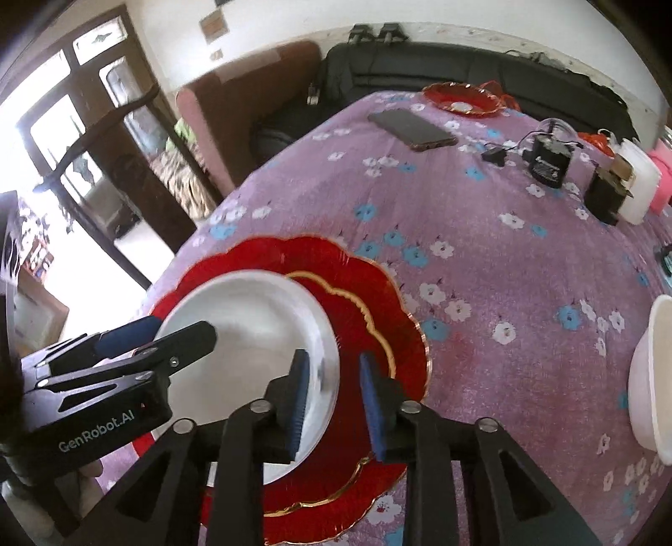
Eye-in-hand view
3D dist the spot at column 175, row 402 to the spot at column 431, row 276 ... 8.0 inches
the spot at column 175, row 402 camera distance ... 5.0 inches
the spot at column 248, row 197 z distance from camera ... 11.4 inches
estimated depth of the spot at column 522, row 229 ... 7.8 inches
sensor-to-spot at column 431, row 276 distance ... 7.6 inches
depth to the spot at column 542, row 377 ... 5.1 inches
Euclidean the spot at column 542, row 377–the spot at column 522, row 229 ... 5.7 inches
